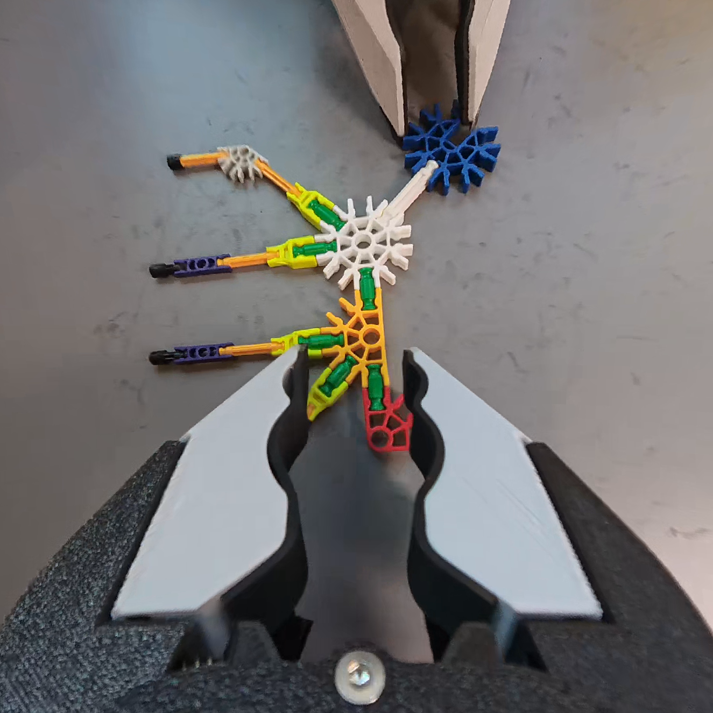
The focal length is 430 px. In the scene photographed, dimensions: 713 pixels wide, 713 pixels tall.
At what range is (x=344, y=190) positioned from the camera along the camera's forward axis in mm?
186

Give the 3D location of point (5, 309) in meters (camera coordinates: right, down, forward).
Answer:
(-0.145, -0.018, 0.183)

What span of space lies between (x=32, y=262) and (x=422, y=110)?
17.3cm

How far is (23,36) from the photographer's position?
0.216 meters

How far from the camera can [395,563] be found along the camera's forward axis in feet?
0.481

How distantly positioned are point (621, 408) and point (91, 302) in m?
0.210

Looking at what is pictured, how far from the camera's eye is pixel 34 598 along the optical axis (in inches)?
2.39

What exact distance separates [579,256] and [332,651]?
171 millimetres

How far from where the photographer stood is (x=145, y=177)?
0.635 feet

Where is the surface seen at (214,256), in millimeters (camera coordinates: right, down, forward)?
(-56, -38, 178)

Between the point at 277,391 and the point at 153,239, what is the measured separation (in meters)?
0.113

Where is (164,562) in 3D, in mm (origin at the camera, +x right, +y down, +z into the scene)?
(-31, 33, 66)

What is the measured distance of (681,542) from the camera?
0.142 meters

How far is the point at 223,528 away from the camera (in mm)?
72

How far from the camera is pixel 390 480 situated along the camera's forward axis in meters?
0.154

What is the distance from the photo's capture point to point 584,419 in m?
0.155
